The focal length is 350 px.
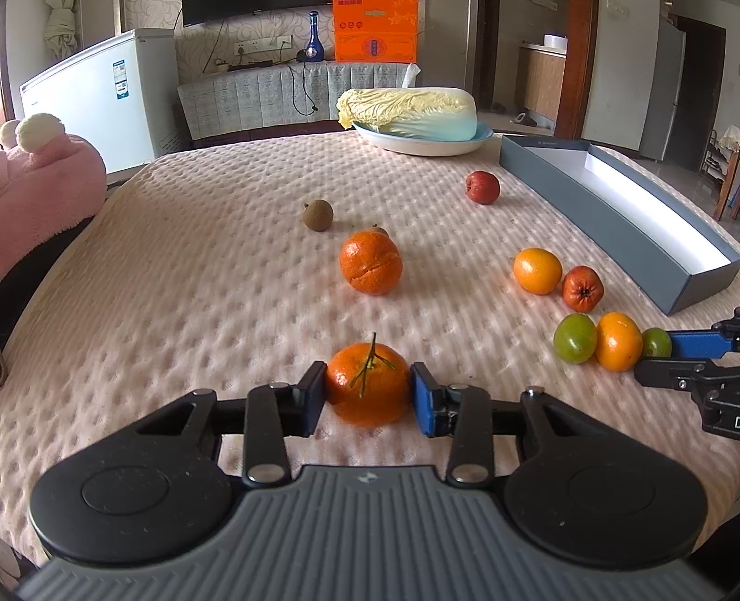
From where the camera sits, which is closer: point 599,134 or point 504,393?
point 504,393

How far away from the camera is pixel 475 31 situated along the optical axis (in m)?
1.639

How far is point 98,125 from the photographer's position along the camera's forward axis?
1156mm

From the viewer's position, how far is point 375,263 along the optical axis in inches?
8.03

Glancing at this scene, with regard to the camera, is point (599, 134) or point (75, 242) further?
point (599, 134)

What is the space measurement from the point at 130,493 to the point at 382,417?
0.099m

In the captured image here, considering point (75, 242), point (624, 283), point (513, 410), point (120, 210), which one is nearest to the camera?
point (513, 410)

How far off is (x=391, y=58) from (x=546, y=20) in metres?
2.635

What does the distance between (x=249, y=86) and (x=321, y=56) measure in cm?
46.5

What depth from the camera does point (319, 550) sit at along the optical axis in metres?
0.041

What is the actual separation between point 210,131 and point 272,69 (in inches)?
18.20

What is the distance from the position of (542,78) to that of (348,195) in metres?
3.355

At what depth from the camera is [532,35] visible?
2567 millimetres

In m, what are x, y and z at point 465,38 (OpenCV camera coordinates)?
(0.600, -1.568, 1.674)

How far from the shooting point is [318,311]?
0.210 meters

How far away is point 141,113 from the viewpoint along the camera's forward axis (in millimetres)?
1205

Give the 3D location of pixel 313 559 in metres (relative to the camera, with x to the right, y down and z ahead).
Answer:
(-0.008, 0.040, 0.039)

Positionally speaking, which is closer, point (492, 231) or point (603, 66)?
point (492, 231)

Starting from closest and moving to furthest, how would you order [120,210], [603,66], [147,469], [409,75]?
1. [147,469]
2. [120,210]
3. [409,75]
4. [603,66]

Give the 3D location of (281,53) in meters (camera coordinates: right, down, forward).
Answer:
(-0.521, -1.401, 1.654)

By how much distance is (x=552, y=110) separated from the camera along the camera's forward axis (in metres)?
2.517

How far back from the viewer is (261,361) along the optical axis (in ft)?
0.591

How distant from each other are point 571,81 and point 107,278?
9.931 feet
